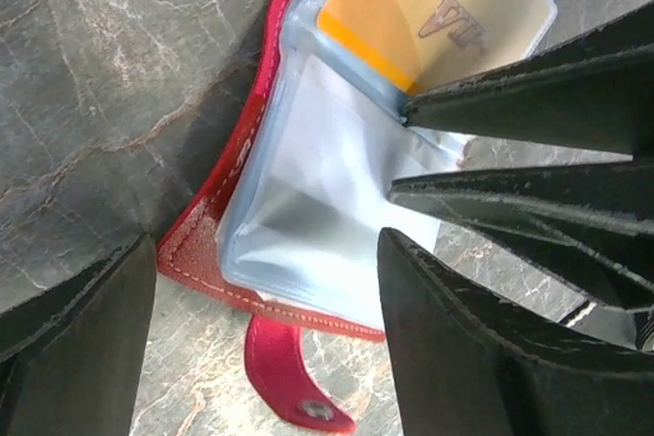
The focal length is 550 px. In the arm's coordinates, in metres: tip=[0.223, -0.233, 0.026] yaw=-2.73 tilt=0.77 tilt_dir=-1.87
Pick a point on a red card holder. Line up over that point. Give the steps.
Red card holder: at (189, 264)
Going straight down, the gripper lands at: (256, 234)
Offset right in the image ~ -0.016 m
Offset up in the image ~ -0.011 m
Image right, in the arm's axes = (cos(yaw), sin(yaw)) = (cos(-2.73), sin(-2.73)) = (-0.916, -0.400)
Image up, in the arm's axes = (-sin(yaw), cos(yaw)) = (0.400, -0.916)
Move = offset right * image right + offset up * image up = -0.016 * (-0.916, -0.400) + (-0.011) * (0.400, -0.916) = (0.010, 0.016) m
Target = tip + move = (0.223, -0.233) + (0.010, 0.016) = (0.233, -0.217) m
Distance to move = sqrt(0.010**2 + 0.016**2) = 0.019 m
Already lined up (within 0.02 m)? 0.019 < 0.02, so yes
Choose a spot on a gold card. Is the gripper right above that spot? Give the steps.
Gold card: at (436, 9)
Going straight down, the gripper lands at: (256, 234)
Offset right in the image ~ 0.068 m
Offset up in the image ~ 0.058 m
Image right, in the arm's axes = (cos(yaw), sin(yaw)) = (cos(-2.73), sin(-2.73)) = (-0.916, -0.400)
Image up, in the arm's axes = (-sin(yaw), cos(yaw)) = (0.400, -0.916)
Move = offset right * image right + offset up * image up = 0.068 * (-0.916, -0.400) + 0.058 * (0.400, -0.916) = (-0.039, -0.080) m
Target = tip + move = (0.223, -0.233) + (-0.039, -0.080) = (0.184, -0.313) m
Distance to move = sqrt((-0.039)**2 + (-0.080)**2) = 0.089 m
Lined up (within 0.02 m)? 0.089 >= 0.02, so no
